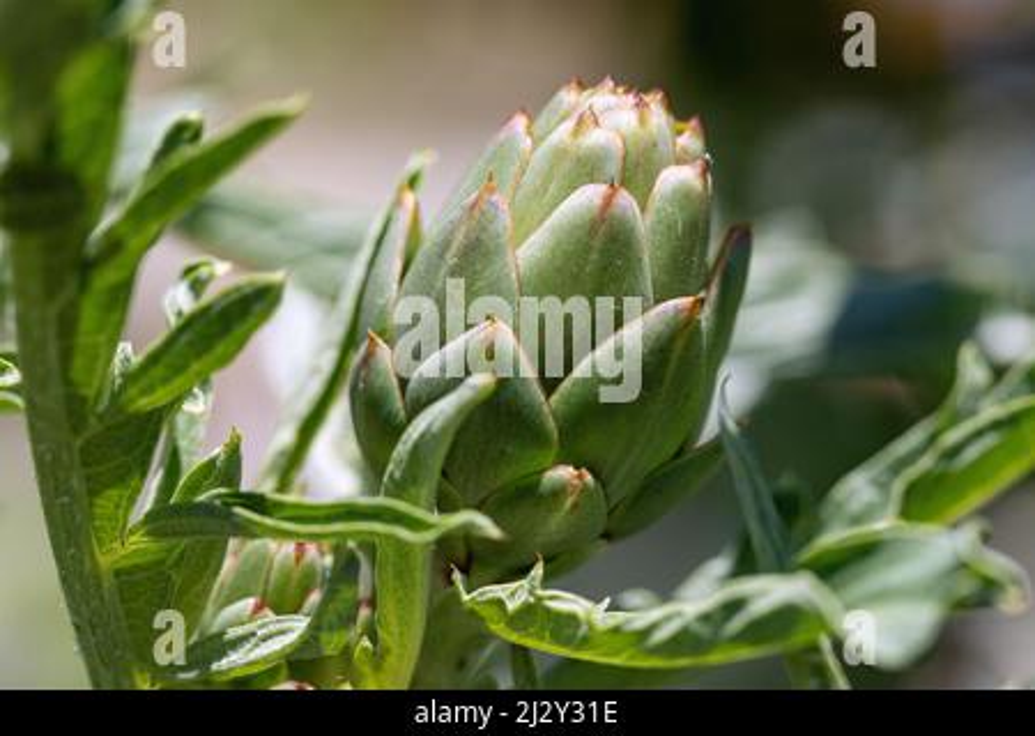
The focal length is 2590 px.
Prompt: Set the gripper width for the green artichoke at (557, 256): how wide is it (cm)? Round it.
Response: roughly 7 centimeters

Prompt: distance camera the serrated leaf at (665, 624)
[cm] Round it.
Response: roughly 49 centimeters

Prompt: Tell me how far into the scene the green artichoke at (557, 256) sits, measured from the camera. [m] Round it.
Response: roughly 0.52 meters

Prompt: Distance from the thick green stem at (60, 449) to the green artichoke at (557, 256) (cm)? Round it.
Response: roughly 11 centimeters

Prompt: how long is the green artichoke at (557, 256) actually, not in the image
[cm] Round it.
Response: roughly 10 centimeters

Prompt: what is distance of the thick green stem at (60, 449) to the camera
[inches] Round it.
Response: roughly 19 inches

